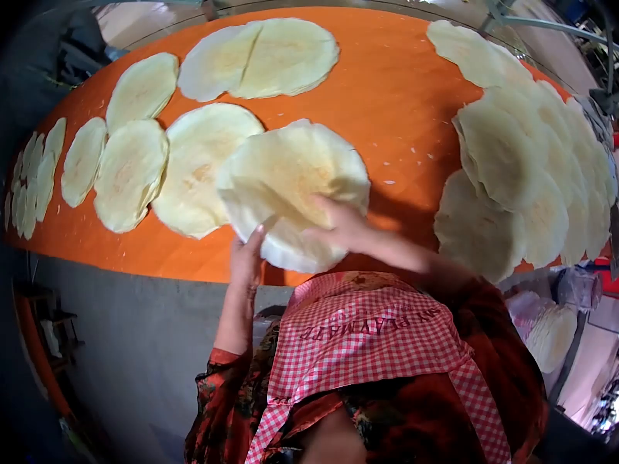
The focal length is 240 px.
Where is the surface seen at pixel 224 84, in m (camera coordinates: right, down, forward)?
(-0.257, -0.440, 0.577)

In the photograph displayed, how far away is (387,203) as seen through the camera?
22.83 inches

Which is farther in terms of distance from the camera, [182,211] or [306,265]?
[182,211]

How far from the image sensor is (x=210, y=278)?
580mm

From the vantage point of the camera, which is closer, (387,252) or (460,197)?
(387,252)

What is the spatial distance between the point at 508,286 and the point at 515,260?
131.3cm

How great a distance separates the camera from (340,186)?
1.885ft

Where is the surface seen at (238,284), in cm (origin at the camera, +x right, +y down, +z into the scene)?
(-12.9, 9.5, 41.0)

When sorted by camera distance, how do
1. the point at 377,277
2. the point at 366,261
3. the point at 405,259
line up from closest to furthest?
1. the point at 405,259
2. the point at 377,277
3. the point at 366,261

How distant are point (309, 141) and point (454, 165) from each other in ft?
1.419

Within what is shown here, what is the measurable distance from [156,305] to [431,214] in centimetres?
180.9

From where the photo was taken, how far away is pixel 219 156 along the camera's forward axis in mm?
575

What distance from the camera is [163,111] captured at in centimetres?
59.9

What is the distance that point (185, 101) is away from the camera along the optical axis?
59.4 cm

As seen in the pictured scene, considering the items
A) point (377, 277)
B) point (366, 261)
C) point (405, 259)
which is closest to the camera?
point (405, 259)

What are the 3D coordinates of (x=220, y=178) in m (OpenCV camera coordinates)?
(-0.202, -0.122, 0.506)

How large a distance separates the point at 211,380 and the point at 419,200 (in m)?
0.627

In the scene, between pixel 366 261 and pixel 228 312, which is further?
pixel 366 261

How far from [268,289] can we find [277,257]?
0.949 metres

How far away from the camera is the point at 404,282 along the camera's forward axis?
1.415 feet

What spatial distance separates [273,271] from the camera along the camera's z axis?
568mm

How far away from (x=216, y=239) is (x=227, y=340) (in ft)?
0.913

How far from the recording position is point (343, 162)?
0.578m
